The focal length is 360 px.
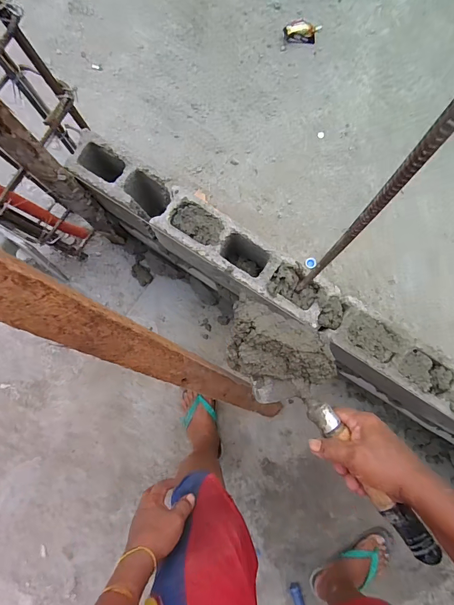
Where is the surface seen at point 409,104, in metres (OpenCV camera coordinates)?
(0.606, -0.658, 1.204)

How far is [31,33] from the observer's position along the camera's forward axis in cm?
120.7

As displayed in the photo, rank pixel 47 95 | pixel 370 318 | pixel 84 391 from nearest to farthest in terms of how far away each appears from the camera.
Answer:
pixel 370 318
pixel 47 95
pixel 84 391

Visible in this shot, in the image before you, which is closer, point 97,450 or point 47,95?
point 47,95

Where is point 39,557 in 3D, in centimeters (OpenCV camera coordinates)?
(-56.6, 76.8, 109.3)

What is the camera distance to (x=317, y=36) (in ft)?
4.181

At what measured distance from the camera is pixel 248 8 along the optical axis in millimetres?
1276

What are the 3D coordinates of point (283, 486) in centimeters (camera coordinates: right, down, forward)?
(17.3, 55.9, 110.1)

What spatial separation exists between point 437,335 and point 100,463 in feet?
3.676

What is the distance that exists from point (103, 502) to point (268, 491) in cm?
49.5

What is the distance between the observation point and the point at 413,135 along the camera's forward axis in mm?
1163

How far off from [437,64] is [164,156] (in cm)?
98.2

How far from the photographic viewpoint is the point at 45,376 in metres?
1.122

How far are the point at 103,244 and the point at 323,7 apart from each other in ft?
3.741

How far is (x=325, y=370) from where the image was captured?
18.68 inches

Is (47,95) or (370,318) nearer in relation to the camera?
(370,318)

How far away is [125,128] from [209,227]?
0.747 m

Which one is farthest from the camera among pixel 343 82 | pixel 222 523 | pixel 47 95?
pixel 343 82

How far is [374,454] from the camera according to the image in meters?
0.386

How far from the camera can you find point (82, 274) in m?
1.159

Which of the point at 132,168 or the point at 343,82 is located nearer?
the point at 132,168

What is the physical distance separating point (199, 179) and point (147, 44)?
51.8cm

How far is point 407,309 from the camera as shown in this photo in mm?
1142
